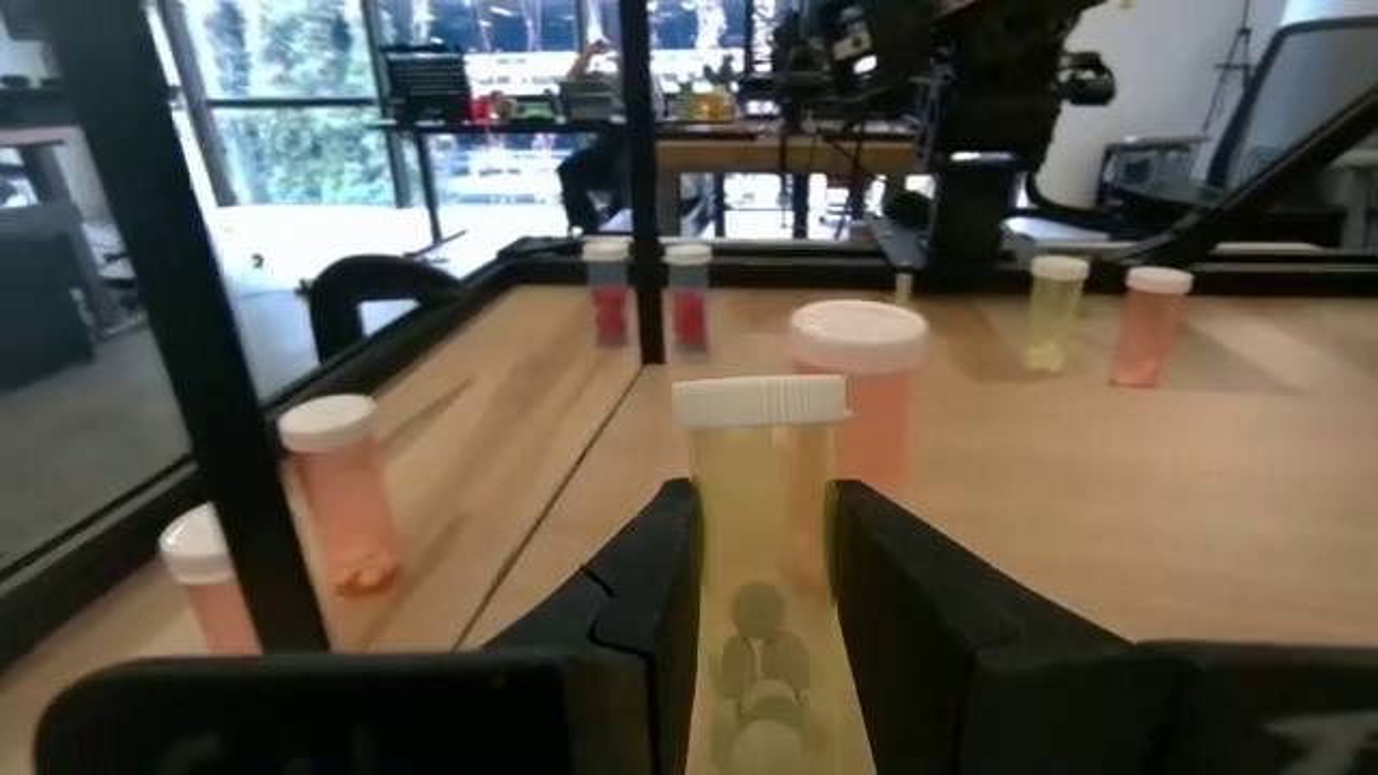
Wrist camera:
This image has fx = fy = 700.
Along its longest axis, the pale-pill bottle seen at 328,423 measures 7 cm.
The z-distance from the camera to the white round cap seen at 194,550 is 15 cm.
